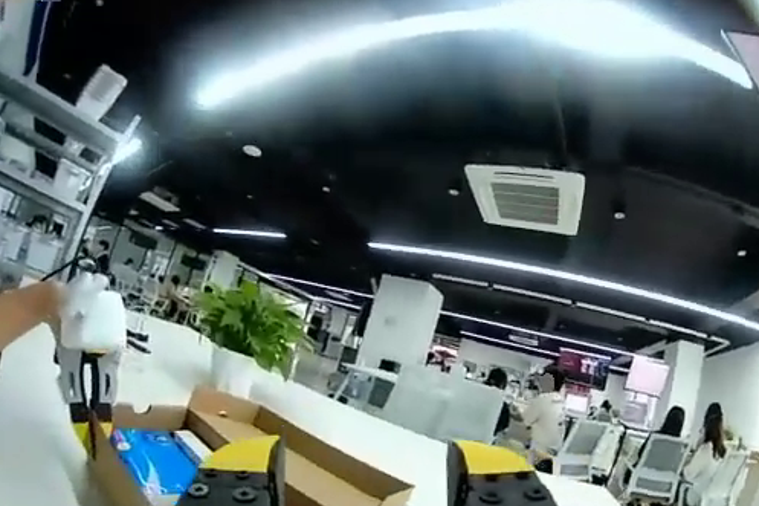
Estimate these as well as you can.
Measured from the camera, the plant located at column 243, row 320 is 83 cm away.
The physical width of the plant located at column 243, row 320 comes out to 19 cm.
